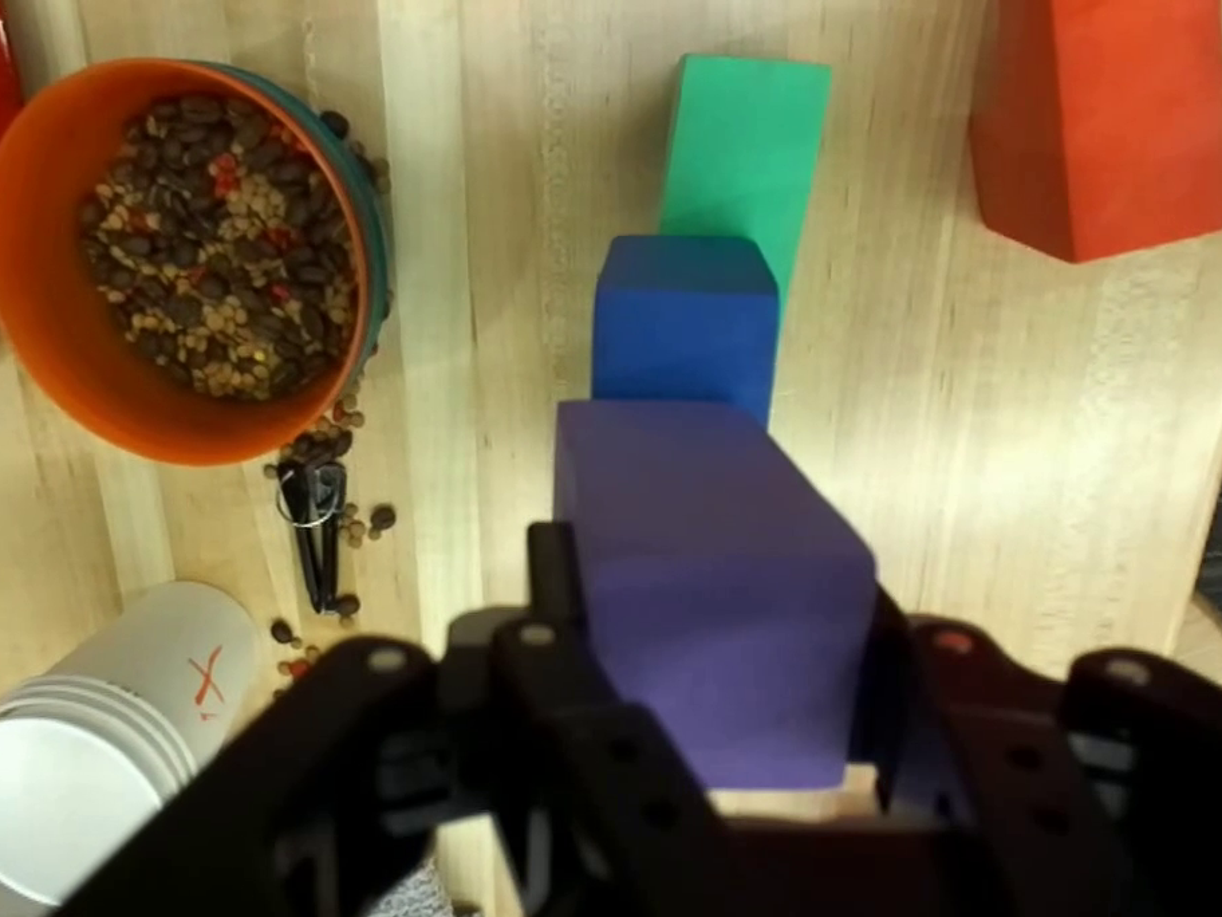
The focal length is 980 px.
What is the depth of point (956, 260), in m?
0.326
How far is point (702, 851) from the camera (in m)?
0.080
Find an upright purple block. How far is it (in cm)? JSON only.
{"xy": [725, 630], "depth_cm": 13.1}
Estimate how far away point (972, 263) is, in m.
0.325
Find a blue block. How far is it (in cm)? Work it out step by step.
Pixel: (684, 322)
Edge pixels: (594, 319), (776, 334)
Size in pixels = √((776 − 594)² + (334 − 319)²) = 183 px
Actual size ≈ 3.6 cm
Depth = focal length × actual size / size in pixels = 980 × 3.6 / 183 = 19.3 cm
